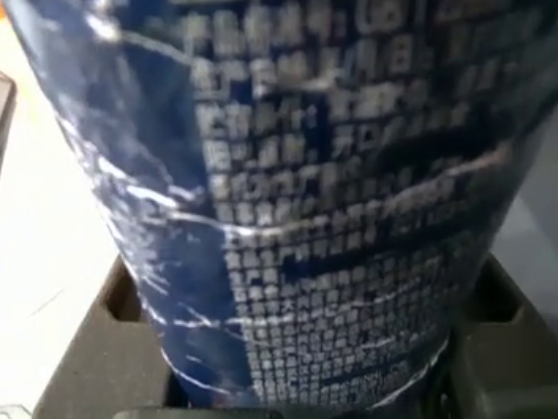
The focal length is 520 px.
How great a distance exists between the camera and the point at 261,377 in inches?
2.78

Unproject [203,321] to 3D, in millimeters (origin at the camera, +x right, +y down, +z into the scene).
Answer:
(-9, 14, 64)

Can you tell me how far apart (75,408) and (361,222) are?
5.1 cm

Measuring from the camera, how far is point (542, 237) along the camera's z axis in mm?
190

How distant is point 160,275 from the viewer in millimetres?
60

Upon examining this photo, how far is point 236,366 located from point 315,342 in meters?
0.012

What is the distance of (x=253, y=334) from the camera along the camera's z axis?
64mm

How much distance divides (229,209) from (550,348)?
0.198 feet

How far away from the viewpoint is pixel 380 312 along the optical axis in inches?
2.53

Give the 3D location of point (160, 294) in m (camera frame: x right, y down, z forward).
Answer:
(-0.015, 0.010, 0.063)

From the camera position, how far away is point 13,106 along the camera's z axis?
47.0 centimetres

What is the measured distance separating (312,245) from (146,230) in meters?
0.018

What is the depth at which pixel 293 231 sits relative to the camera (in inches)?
2.06

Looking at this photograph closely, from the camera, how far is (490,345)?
0.082m

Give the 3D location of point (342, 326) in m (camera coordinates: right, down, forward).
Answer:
(0.008, 0.014, 0.064)

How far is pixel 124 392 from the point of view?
0.075m
